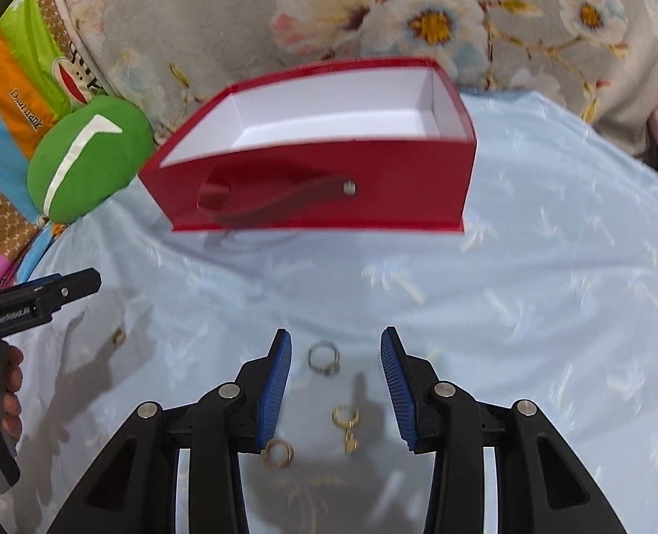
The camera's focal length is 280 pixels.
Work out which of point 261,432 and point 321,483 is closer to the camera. point 261,432
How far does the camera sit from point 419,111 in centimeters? 36.0
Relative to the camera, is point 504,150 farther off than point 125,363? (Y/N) Y
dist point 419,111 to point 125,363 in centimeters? 47.6
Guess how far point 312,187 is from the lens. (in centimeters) 21.2
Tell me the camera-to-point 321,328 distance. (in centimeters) 18.8
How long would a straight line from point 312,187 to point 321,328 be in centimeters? 10.6
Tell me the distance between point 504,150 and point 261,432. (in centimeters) 39.8
